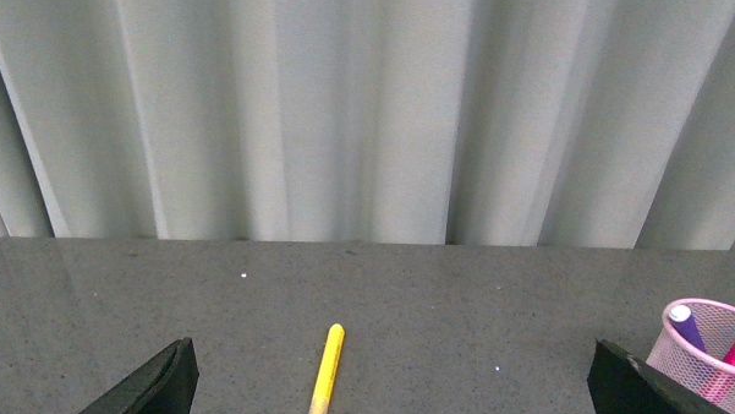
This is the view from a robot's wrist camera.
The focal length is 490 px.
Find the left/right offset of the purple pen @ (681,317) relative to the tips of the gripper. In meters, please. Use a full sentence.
Centering the tool tip on the purple pen @ (681,317) calls for a sideways translation of 0.271 meters to the right.

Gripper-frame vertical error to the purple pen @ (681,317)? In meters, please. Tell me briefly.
It's 0.174 meters down in the gripper's frame.

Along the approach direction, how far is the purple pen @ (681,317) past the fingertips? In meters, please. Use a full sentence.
Depth-wise, along the approach, the purple pen @ (681,317) lies in front of the fingers by 0.243 meters.

